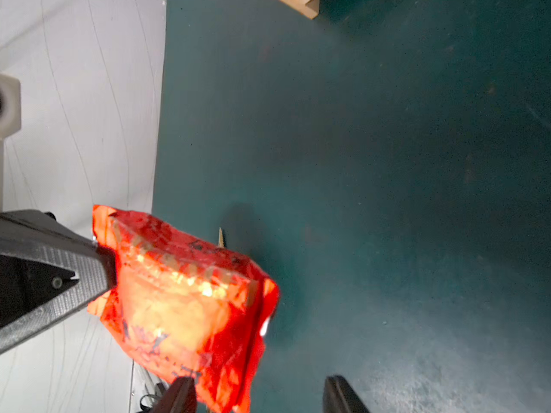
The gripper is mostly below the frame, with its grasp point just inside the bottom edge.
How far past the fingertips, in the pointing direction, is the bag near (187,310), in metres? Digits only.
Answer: 0.024
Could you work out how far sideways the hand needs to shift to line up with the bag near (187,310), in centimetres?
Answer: 2.4 to the left
